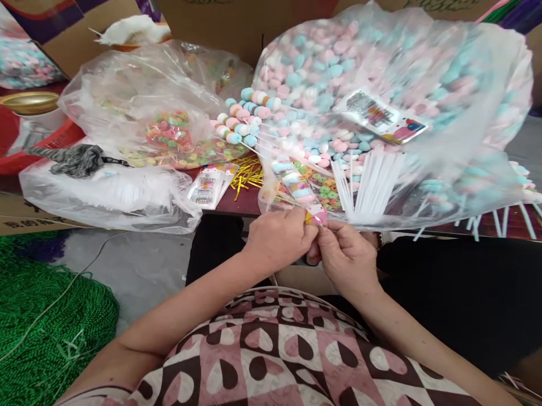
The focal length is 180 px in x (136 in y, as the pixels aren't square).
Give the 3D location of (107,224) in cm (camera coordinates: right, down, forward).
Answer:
(-28.1, 4.8, 26.2)

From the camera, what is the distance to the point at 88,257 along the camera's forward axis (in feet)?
2.639

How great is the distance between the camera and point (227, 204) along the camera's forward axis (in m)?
0.346

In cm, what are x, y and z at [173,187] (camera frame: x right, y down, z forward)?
(-20.1, -4.2, 33.5)

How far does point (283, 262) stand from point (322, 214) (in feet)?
0.301

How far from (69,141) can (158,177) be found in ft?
0.809

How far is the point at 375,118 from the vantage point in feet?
1.154

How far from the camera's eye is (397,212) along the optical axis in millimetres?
347

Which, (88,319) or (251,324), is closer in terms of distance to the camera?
(251,324)

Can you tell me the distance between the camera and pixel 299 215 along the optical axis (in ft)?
0.761

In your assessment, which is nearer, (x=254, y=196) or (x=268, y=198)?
(x=268, y=198)

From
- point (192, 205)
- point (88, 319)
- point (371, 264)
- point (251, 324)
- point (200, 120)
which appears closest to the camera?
point (251, 324)

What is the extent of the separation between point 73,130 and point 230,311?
0.568 meters

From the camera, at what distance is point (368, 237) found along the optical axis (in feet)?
2.272

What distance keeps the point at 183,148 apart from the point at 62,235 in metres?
1.209

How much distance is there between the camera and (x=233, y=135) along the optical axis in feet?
1.122

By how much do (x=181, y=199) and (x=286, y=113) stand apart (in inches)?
11.91

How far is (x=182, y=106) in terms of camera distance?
29.9cm

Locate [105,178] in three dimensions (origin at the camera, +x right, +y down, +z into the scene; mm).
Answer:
(-338, -66, 310)

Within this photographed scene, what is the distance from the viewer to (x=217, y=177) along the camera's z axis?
1.188 feet

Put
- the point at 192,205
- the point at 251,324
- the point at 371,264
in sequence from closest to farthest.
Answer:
the point at 251,324 → the point at 371,264 → the point at 192,205

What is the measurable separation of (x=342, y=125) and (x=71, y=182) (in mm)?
523

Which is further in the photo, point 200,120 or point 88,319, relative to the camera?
point 88,319
